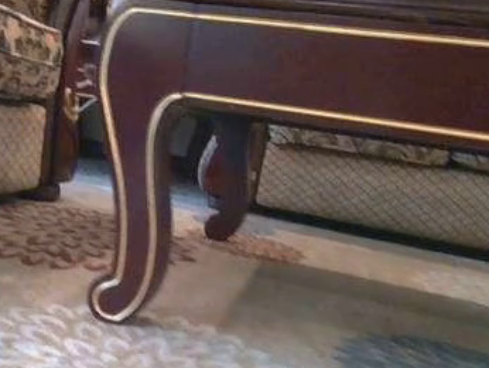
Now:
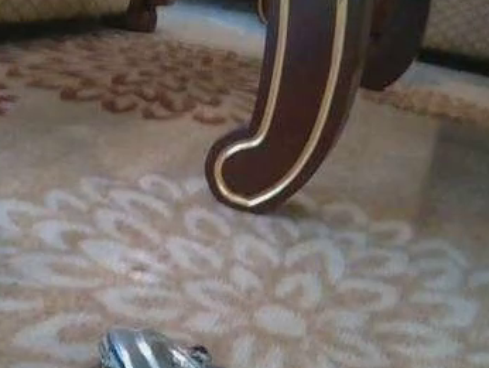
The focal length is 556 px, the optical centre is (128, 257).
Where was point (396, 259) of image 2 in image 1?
[200, 345]
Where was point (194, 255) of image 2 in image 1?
[80, 347]
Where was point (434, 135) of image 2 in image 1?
[252, 271]
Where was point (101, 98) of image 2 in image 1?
[19, 255]
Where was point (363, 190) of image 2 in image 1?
[191, 308]
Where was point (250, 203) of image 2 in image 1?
[116, 318]
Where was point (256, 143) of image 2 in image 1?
[117, 283]
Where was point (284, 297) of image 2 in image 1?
[129, 366]
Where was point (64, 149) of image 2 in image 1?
out of view
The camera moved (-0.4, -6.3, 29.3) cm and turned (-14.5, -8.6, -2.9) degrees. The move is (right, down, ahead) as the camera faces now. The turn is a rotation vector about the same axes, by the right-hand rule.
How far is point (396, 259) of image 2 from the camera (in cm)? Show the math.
In image 1: (200, 345)
Lens distortion: small
Without the rotation = (200, 345) rotated by (14.5, 8.6, 2.9) degrees = (285, 209)
Parallax in x = 285 - 396 = -111 px
Pixels from centre = 285 - 128 = 157 px
Depth = (focal length × move right - pixels from centre × move ahead) / parallax = (556 × (-0.4) - 157 × 29.3) / (-111) = (-222.4 - 4600.1) / (-111) = -4822.5 / (-111) = 43.4 cm
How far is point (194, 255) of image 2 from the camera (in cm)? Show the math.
In image 1: (80, 347)
Lens distortion: small
Without the rotation = (80, 347) rotated by (14.5, 8.6, 2.9) degrees = (163, 205)
Parallax in y = 205 - 255 = -50 px
Pixels from centre = 205 - 257 = -52 px
Depth = (focal length × move down - pixels from centre × move ahead) / parallax = (556 × (-6.3) - (-52) × 29.3) / (-50) = (-3502.8 - (-1523.6)) / (-50) = -1979.2 / (-50) = 39.6 cm
